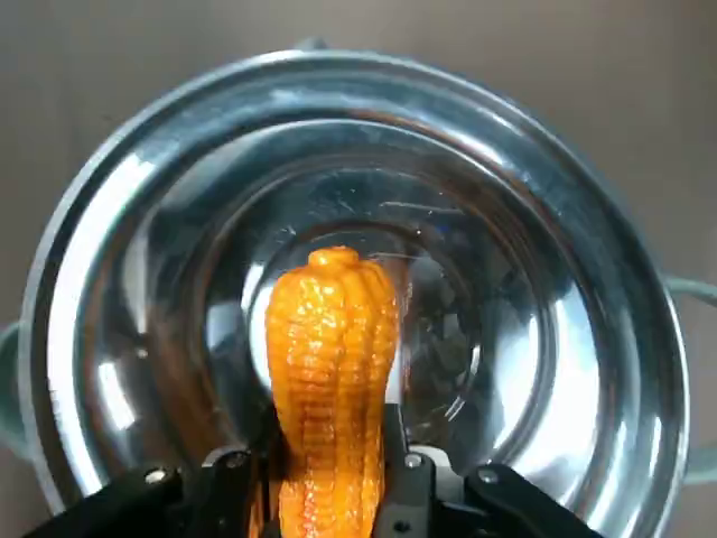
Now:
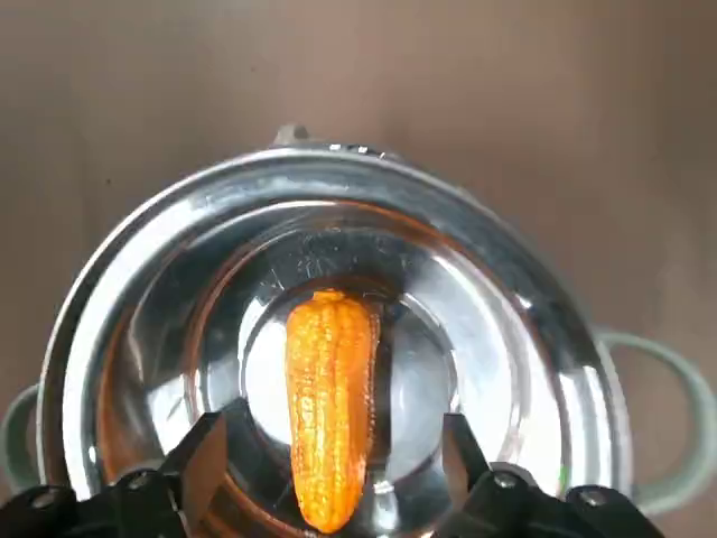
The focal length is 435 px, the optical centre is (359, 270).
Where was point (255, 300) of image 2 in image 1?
[264, 245]
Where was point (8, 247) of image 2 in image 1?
[5, 186]
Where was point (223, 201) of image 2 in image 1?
[233, 118]
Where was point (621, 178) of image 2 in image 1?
[662, 128]
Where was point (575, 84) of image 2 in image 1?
[619, 21]
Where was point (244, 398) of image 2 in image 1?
[249, 346]
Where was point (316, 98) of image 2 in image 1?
[334, 31]
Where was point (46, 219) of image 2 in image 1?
[45, 157]
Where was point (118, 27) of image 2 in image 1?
out of view
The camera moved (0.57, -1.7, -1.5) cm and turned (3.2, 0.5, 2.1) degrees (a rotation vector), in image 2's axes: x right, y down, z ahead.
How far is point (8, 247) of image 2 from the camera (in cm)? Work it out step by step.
Match in image 1: (5, 186)
Lens distortion: small
Corrected for the turn = (5, 186) rotated by (-3.2, -0.5, -2.1) degrees = (-1, 223)
Parallax in y = 223 - 247 = -24 px
Pixels from centre = 223 - 270 = -47 px
Depth = (focal length × move down - pixels from centre × move ahead) / parallax = (435 × (-1.7) - (-47) × (-1.5)) / (-24) = (-739.5 - 70.5) / (-24) = -810 / (-24) = 33.8 cm
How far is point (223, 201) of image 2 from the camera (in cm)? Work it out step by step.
Match in image 1: (233, 118)
Lens distortion: small
Corrected for the turn = (233, 118) rotated by (-3.2, -0.5, -2.1) degrees = (226, 149)
Parallax in y = 149 - 201 = -52 px
Pixels from centre = 149 - 270 = -121 px
Depth = (focal length × move down - pixels from centre × move ahead) / parallax = (435 × (-1.7) - (-121) × (-1.5)) / (-52) = (-739.5 - 181.5) / (-52) = -921 / (-52) = 17.7 cm
